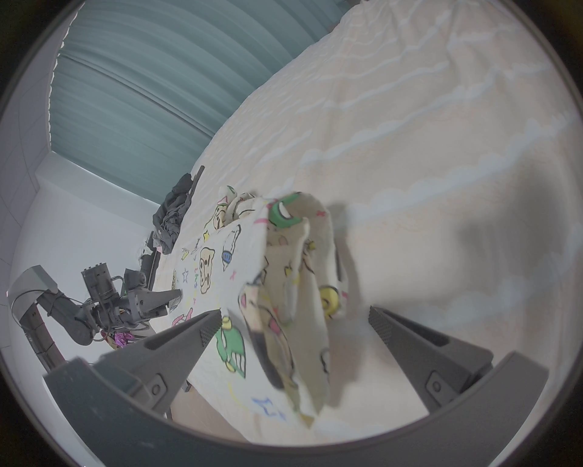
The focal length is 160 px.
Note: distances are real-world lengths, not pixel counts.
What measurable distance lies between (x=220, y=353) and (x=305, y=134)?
26.2cm

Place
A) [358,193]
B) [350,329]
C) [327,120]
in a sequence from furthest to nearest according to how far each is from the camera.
[327,120] > [358,193] > [350,329]

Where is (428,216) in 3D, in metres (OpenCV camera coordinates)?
(0.086, -0.011, 0.078)

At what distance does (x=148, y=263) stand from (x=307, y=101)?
264.8cm

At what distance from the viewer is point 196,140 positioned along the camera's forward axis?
1.344 m

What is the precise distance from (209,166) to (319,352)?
2.498 feet

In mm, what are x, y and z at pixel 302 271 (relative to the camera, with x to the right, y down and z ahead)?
(6, 21, 87)

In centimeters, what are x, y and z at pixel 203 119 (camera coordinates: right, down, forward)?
(-83.6, -108.8, 117.1)

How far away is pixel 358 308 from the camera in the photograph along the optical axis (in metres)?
0.090

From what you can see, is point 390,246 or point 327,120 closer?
point 390,246

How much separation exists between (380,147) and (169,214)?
33.61 inches

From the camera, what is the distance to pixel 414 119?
9.7 centimetres

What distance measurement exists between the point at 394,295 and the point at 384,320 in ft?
0.070

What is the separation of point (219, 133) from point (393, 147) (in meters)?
1.221

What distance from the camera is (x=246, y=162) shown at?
0.306 meters

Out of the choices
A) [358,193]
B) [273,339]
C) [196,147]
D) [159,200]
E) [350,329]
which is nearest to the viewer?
[273,339]

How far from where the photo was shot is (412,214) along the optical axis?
0.086 metres

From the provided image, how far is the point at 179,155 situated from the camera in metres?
1.471

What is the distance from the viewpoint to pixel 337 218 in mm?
122

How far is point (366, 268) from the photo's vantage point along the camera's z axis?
0.096 m

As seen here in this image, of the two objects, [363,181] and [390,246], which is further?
[363,181]

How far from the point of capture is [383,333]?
65 mm

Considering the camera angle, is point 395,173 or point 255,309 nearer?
point 255,309
